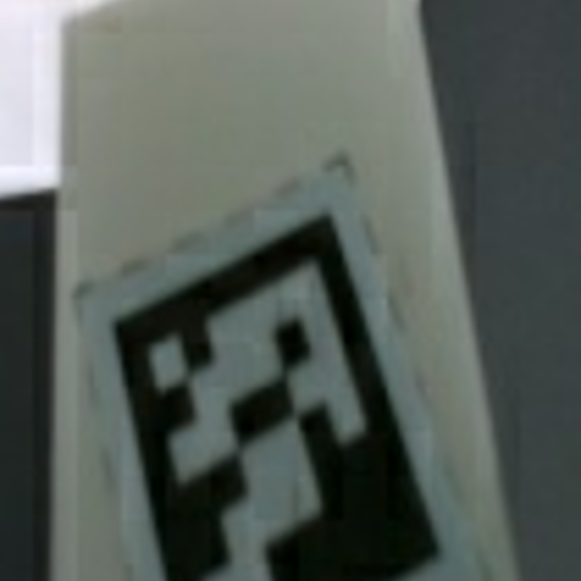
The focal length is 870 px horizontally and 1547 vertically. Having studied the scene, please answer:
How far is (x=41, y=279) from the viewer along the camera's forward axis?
0.621 ft

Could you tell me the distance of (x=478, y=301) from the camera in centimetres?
22.4

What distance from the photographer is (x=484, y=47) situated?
200 millimetres

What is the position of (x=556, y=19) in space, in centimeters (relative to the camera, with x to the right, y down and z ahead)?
(5.9, -3.4, 20.2)

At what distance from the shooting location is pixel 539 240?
22.2 centimetres

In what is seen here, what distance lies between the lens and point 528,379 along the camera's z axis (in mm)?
237

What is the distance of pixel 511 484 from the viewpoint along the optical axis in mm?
249

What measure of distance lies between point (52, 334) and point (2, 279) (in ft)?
0.045

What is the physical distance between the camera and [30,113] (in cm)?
14.4

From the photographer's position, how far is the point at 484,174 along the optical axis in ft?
0.693

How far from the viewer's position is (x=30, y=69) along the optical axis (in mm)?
142

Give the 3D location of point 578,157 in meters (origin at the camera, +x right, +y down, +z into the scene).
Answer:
(0.068, -0.018, 0.217)

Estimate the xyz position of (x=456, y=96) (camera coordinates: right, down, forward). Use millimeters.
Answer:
(37, -25, 202)

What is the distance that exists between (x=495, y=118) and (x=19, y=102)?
112 mm
